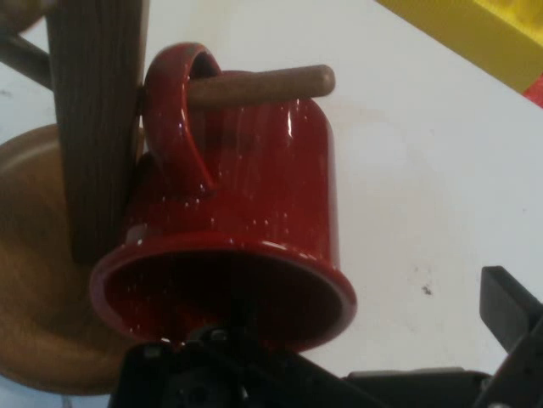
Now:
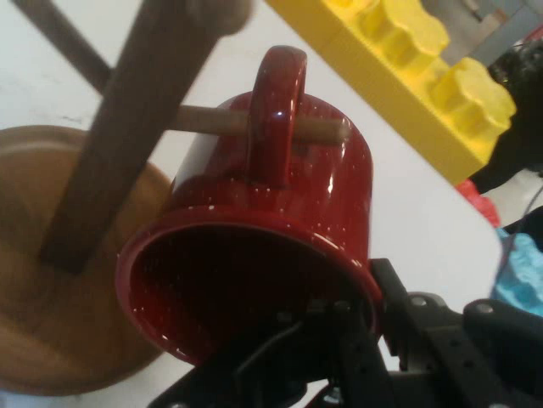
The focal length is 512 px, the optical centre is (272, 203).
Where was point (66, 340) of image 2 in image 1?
[110, 336]
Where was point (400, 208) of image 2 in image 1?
[461, 136]
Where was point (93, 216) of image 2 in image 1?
[101, 214]
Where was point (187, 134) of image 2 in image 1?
hidden
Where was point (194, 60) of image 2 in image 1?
[128, 35]
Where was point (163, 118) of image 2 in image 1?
[124, 105]
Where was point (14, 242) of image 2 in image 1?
[46, 247]
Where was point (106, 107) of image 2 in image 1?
[62, 105]
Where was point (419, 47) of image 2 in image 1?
out of view
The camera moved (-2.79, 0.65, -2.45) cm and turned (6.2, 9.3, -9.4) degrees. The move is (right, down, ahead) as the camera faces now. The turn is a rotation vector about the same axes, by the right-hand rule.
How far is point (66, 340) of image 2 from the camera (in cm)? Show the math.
Same point in image 1: (110, 336)
Lens distortion: small
Corrected for the turn = (110, 336) rotated by (-6.2, -9.3, 9.4) degrees = (-22, 370)
Shift in x = -22 − 66 = -88 px
Pixels from centre = -22 − 272 = -294 px
Depth = (focal length × move right − pixels from centre × move ahead) / shift = (512 × (-2.79) − (-294) × (-2.45)) / (-88) = (-1428.48 − 720.3) / (-88) = -2148.78 / (-88) = 24.4 cm
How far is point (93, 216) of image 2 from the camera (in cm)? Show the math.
Same point in image 1: (101, 214)
Lens distortion: small
Corrected for the turn = (101, 214) rotated by (-6.2, -9.3, 9.4) degrees = (-3, 235)
Shift in x = -3 − 93 = -96 px
Pixels from centre = -3 − 272 = -275 px
Depth = (focal length × move right − pixels from centre × move ahead) / shift = (512 × (-2.79) − (-275) × (-2.45)) / (-96) = (-1428.48 − 673.75) / (-96) = -2102.23 / (-96) = 21.9 cm
